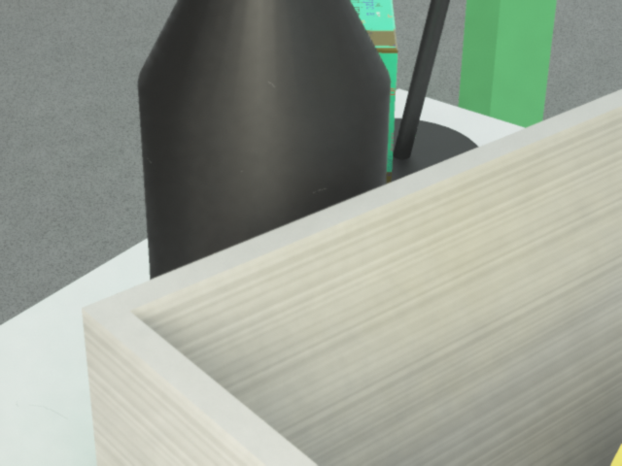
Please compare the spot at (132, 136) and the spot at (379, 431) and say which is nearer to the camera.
the spot at (379, 431)
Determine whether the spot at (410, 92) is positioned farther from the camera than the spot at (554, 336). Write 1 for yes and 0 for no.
1
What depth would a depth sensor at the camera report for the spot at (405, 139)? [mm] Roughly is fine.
approximately 844 mm
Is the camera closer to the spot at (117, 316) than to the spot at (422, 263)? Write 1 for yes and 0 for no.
1
